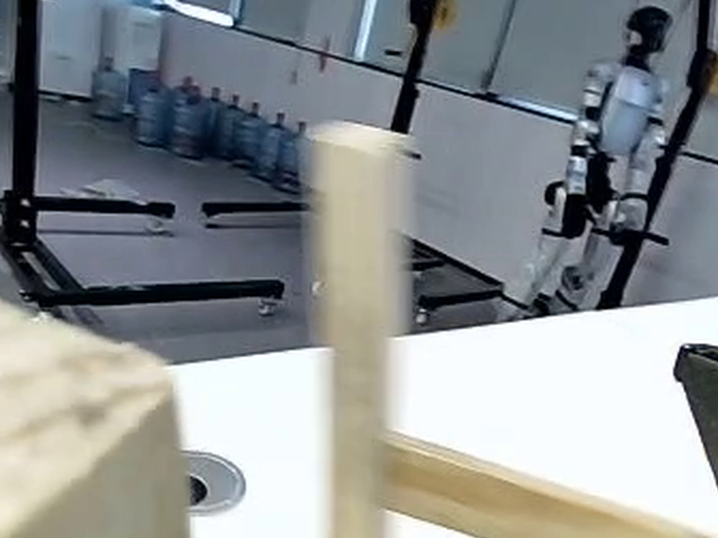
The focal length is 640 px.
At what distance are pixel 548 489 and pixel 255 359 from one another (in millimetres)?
403

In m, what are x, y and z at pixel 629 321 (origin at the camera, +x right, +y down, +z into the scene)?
(0.380, 0.074, 0.897)

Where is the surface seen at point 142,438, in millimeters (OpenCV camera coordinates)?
(-29, 23, 87)

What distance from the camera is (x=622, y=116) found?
2083mm

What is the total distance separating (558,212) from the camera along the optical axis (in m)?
2.223

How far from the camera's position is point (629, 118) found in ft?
6.845

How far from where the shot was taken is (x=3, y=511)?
0.225ft

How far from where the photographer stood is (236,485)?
39.3 cm

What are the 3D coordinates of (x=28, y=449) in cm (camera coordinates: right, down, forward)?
(-4.0, 2.2, 7.9)

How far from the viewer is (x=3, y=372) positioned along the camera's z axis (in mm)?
92

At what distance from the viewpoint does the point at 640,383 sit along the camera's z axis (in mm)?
694

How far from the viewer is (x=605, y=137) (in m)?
2.122

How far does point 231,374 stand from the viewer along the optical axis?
20.16 inches
